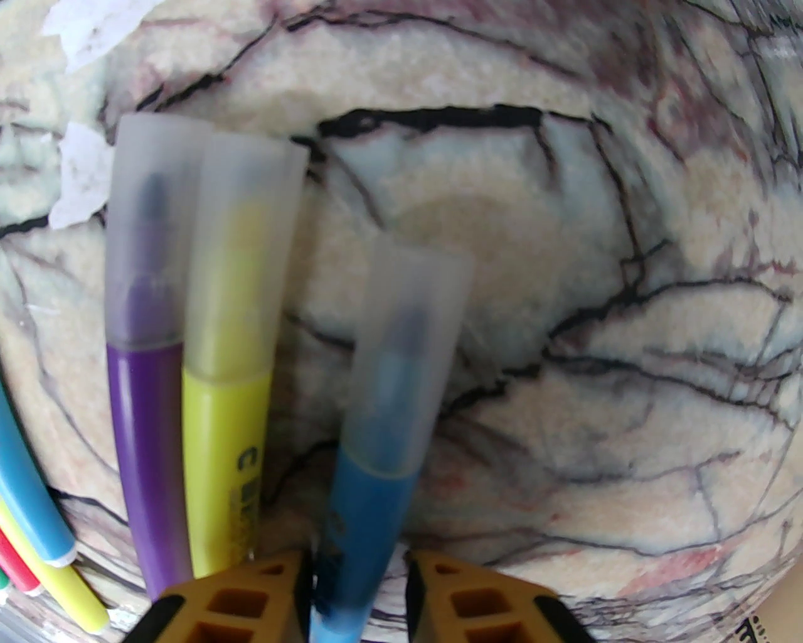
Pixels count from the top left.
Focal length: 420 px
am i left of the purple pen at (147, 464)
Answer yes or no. No.
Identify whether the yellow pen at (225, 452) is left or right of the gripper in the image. In this image, the yellow pen at (225, 452) sits on the gripper's left.
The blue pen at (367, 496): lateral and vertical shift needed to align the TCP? For a straight-on approach to the blue pen at (367, 496), shift the end effector 0.0 inches left and 1.1 inches up.
